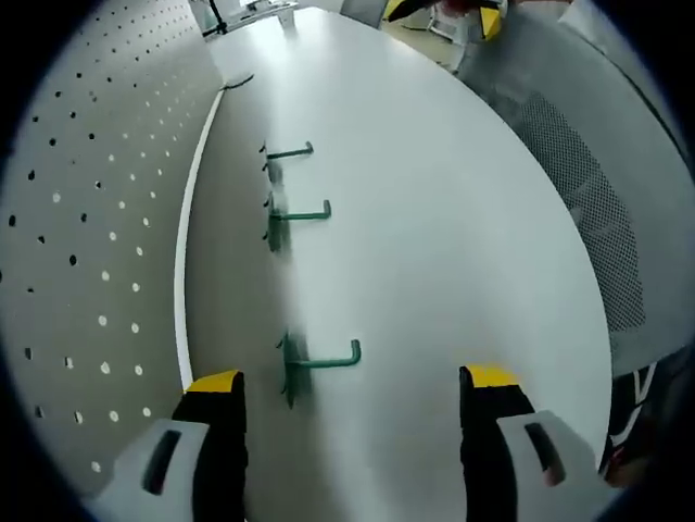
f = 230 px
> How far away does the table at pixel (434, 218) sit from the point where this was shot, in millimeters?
150
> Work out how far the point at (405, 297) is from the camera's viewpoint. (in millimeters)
134
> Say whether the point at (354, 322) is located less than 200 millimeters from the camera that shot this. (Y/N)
Y
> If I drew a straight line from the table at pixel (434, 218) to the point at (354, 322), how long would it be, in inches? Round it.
3
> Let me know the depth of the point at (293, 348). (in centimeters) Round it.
13
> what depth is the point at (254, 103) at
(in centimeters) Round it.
23
